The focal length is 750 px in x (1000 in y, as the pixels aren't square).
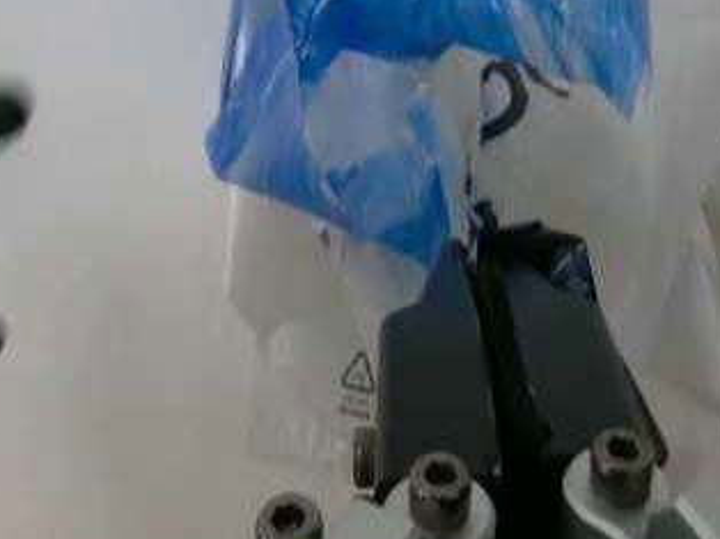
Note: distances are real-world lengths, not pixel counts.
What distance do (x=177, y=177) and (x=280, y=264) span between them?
0.097 meters

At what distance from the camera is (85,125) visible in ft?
1.605

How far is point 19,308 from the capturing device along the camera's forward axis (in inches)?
21.96

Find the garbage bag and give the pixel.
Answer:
(473, 19)

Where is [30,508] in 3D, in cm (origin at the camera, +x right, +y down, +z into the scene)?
(-27.1, 14.8, 62.5)

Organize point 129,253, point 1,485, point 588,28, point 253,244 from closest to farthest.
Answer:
point 588,28, point 253,244, point 129,253, point 1,485

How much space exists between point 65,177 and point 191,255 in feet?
0.312

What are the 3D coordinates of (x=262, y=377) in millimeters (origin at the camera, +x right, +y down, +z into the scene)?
(-66, 55, 511)

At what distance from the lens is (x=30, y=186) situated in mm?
519

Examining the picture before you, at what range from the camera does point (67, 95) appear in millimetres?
487

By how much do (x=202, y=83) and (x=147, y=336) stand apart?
15.0cm

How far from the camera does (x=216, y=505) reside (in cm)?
56.2

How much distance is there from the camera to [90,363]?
1.817 ft

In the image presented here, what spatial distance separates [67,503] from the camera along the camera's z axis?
0.610 m

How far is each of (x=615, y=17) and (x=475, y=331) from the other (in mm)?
92

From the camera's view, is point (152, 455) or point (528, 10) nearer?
point (528, 10)

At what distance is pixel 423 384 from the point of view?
0.108 m

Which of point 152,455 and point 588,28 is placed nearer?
point 588,28
